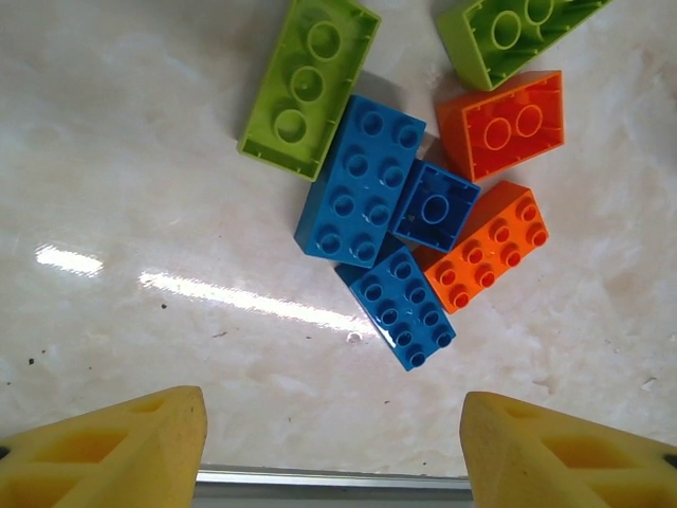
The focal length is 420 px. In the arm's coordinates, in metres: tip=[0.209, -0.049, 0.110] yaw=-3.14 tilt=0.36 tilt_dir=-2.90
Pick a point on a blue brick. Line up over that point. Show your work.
Blue brick: pixel (351, 201)
Where the gripper would land: (255, 256)
Gap right in the image ≈ 0.035 m
Gap up in the image ≈ 0.028 m
Image right, in the arm's axes = (cos(yaw), sin(yaw)) = (cos(-3.14), sin(-3.14)) = (-1.000, -0.002)
Image up, in the arm's axes = (-sin(yaw), cos(yaw)) = (0.002, -1.000)
Move = gap right × image right + gap up × image up = 0.035 × (-1.000, -0.002) + 0.028 × (0.002, -1.000) = (-0.035, -0.028) m
Target = tip + move = (0.209, -0.049) + (-0.035, -0.028) = (0.174, -0.077) m
Length of the move = √((-0.035)² + (-0.028)²) = 0.045 m
Lined up before the move (within 0.02 m)? 0.045 ≥ 0.02, so no
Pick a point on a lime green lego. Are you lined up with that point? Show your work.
Lime green lego: pixel (328, 34)
Where the gripper would land: (255, 256)
Gap right in the image ≈ 0.029 m
Gap up in the image ≈ 0.087 m
Image right, in the arm's axes = (cos(yaw), sin(yaw)) = (cos(-3.14), sin(-3.14)) = (-1.000, -0.002)
Image up, in the arm's axes = (-sin(yaw), cos(yaw)) = (0.002, -1.000)
Move = gap right × image right + gap up × image up = 0.029 × (-1.000, -0.002) + 0.087 × (0.002, -1.000) = (-0.029, -0.087) m
Target = tip + move = (0.209, -0.049) + (-0.029, -0.087) = (0.180, -0.136) m
Length of the move = √((-0.029)² + (-0.087)²) = 0.092 m
Lined up (within 0.02 m)? 0.092 ≥ 0.02, so no
